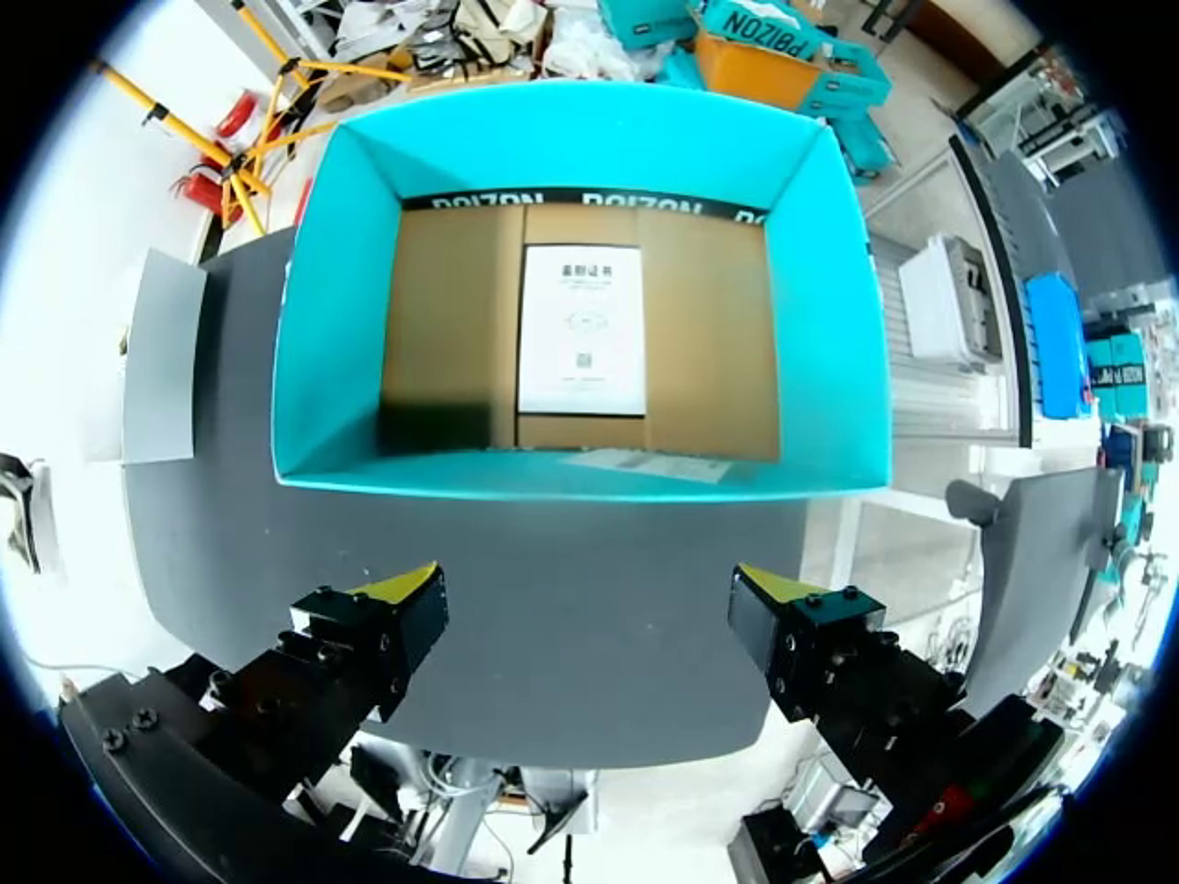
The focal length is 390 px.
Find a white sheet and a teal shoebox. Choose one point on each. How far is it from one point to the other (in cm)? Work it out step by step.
White sheet: pixel (581, 334), depth ≈ 34.3 cm
Teal shoebox: pixel (573, 148), depth ≈ 25.6 cm
Offset across the image ≈ 14.5 cm
Depth offset = 34.3 - 25.6 = 8.7 cm
Straight-line distance = sqrt(offset across the image^2 + depth offset^2) = sqrt(14.5^2 + 8.7^2) = 16.9 cm
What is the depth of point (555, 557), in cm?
35.0
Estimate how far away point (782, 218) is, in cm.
29.7
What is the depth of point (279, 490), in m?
0.347
